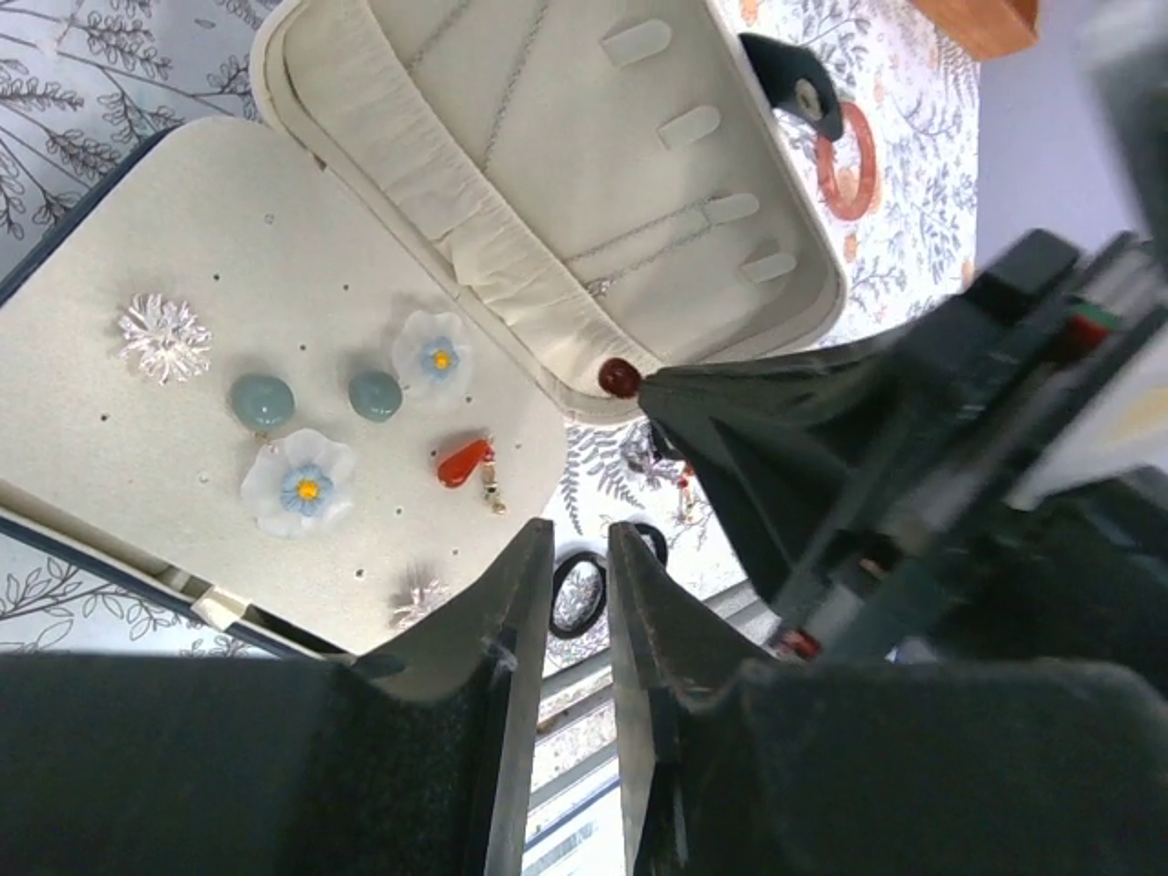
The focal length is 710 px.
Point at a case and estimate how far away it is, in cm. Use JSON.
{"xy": [524, 165], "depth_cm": 19.6}
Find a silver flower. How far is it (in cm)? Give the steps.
Location: (168, 338)
Endpoints: (165, 300), (165, 384)
Apparent size = 384 - 300 = 84 px
Physical size ≈ 1.9 cm
Depth = focal length * physical size / apparent size = 710 * 1.9 / 84 = 16.1 cm
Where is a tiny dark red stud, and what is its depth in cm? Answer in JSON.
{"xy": [623, 378], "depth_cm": 22.6}
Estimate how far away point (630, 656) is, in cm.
8.1
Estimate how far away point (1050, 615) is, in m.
0.121
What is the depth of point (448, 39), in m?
0.171
